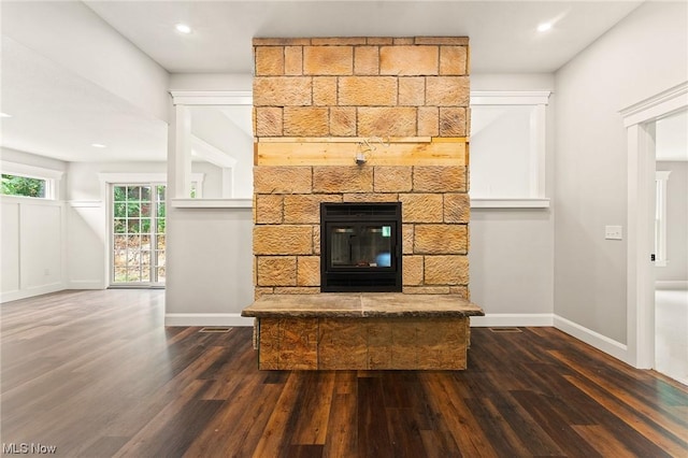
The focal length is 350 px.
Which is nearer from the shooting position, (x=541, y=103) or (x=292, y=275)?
(x=292, y=275)

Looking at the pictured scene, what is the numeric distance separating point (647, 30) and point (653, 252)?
5.47ft

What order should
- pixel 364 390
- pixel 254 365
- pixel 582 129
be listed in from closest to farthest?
pixel 364 390
pixel 254 365
pixel 582 129

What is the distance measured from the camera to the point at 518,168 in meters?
5.12

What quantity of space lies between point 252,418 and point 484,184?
5.04 meters

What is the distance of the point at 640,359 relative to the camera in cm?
266

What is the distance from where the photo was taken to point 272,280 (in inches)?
121

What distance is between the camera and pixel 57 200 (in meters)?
6.35

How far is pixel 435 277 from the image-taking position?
10.0 ft

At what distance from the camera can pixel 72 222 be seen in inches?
256

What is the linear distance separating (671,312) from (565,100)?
3278 millimetres

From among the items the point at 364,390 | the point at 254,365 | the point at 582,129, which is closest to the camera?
the point at 364,390

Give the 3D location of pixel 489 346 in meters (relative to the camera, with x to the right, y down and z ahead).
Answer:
(1.31, 1.06, 3.13)

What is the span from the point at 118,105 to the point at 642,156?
15.2 feet

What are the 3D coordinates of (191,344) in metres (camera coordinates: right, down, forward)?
(-1.40, 1.06, 3.18)

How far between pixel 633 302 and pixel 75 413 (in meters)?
3.94

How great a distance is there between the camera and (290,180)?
3080mm

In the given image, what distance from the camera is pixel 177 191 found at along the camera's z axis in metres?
3.79

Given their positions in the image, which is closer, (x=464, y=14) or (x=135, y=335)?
(x=464, y=14)

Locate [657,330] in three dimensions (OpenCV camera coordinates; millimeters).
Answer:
(3289, 1066, 3643)

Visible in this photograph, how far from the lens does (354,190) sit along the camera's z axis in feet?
10.1

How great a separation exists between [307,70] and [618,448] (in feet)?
10.8

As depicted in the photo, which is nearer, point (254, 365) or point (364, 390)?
point (364, 390)
